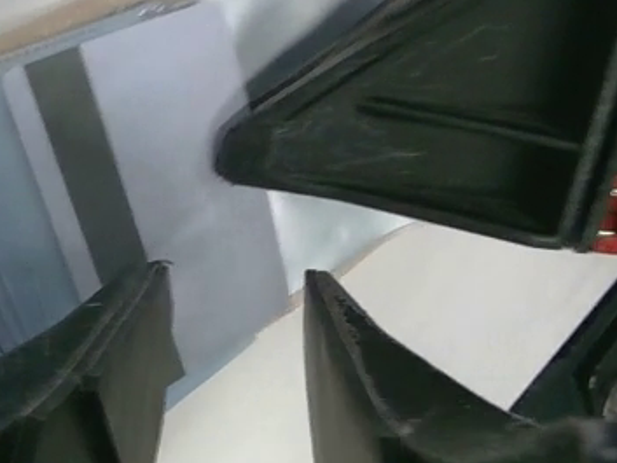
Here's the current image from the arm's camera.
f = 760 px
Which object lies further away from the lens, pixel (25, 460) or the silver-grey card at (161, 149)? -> The silver-grey card at (161, 149) is further.
